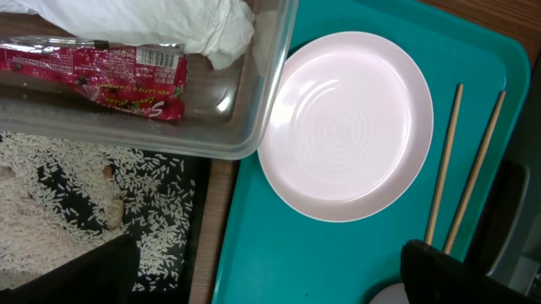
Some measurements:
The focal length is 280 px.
Left/right offset of the red wrapper located at (128, 77) with respect to the end effector (centimeters)?
11.7 cm left
In the direction the fingers point, how far is the red wrapper located at (128, 77) ahead of the jaws (centimeters)?
15.8 cm
In the wrist image, what vertical offset does the red wrapper located at (128, 77) have from the end effector's pointing axis (centimeters)?
3.0 cm up
